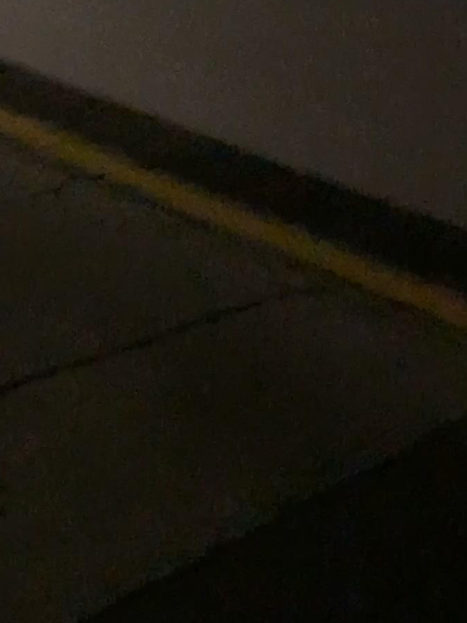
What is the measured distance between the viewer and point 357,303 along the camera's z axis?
3.48 m

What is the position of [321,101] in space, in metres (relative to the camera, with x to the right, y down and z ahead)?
(0.35, -0.84, 4.43)

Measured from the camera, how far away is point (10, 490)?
229 cm

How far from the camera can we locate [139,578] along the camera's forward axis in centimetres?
209

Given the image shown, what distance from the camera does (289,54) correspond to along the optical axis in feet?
14.7

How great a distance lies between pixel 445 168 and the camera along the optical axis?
13.6 ft

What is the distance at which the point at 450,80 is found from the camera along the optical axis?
13.3 feet

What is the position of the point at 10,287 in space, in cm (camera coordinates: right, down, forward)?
(-66, -7, 326)

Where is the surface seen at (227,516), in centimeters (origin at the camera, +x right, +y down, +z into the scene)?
(-1, 42, 233)

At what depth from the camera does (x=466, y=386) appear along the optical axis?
3043 millimetres

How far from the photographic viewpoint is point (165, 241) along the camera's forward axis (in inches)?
149

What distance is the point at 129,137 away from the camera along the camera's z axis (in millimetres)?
4805
